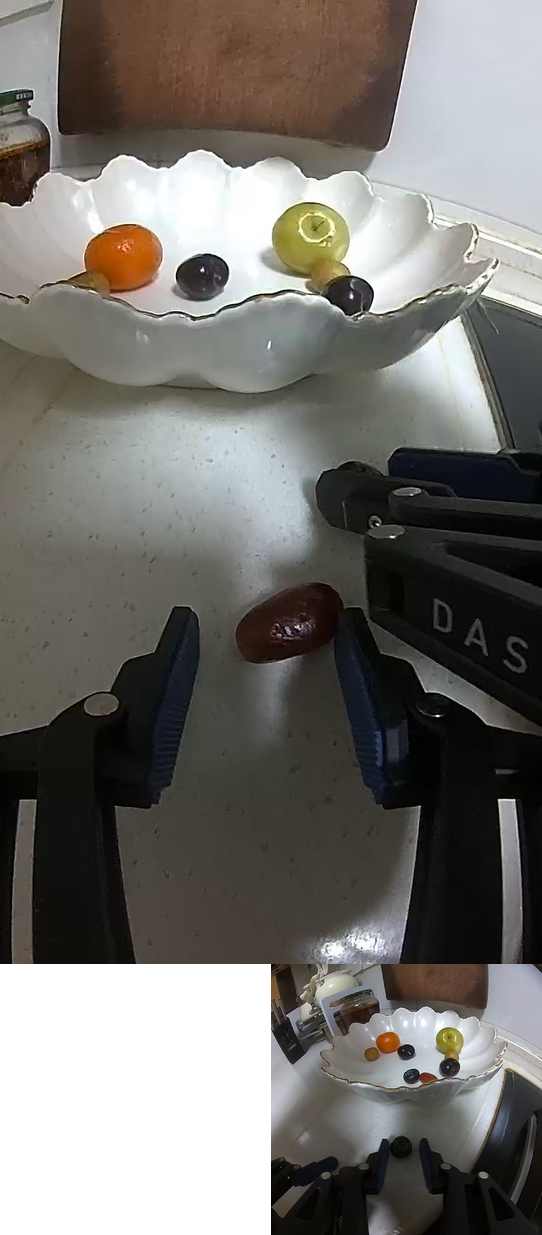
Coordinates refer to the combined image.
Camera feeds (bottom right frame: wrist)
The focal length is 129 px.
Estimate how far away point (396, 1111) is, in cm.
15.8
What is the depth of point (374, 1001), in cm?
22.4
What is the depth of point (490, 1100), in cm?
14.7
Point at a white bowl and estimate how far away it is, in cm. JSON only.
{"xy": [423, 1093], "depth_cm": 9.5}
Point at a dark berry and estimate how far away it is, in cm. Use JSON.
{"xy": [400, 1147], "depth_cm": 11.8}
